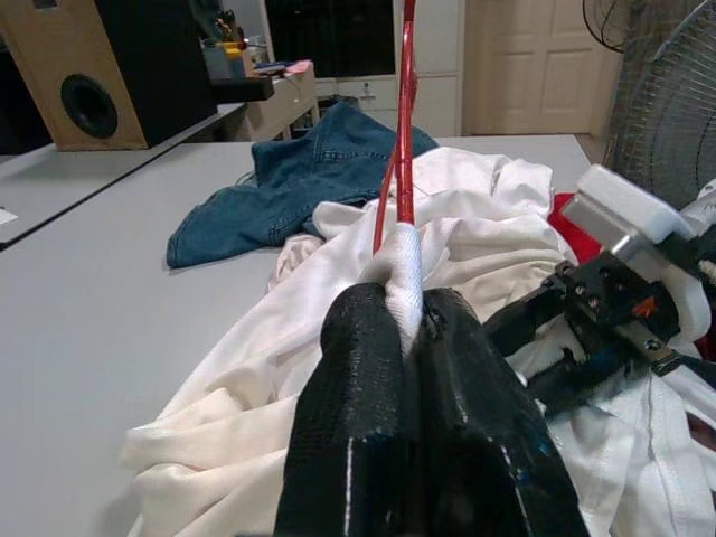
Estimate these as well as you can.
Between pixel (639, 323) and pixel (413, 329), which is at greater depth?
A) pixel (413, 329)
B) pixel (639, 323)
B)
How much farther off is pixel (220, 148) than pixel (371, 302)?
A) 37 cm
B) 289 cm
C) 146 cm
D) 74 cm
D)
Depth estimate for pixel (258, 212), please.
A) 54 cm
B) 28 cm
A)
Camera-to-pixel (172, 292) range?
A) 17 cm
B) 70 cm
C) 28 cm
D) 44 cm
D)
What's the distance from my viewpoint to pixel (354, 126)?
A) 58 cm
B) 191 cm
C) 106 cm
A)
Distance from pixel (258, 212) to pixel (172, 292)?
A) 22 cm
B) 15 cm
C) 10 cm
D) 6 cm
B)
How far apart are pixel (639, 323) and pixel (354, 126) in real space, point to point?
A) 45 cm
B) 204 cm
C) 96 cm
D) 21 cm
A)
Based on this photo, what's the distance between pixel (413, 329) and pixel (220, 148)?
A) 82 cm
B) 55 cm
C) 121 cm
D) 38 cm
A)
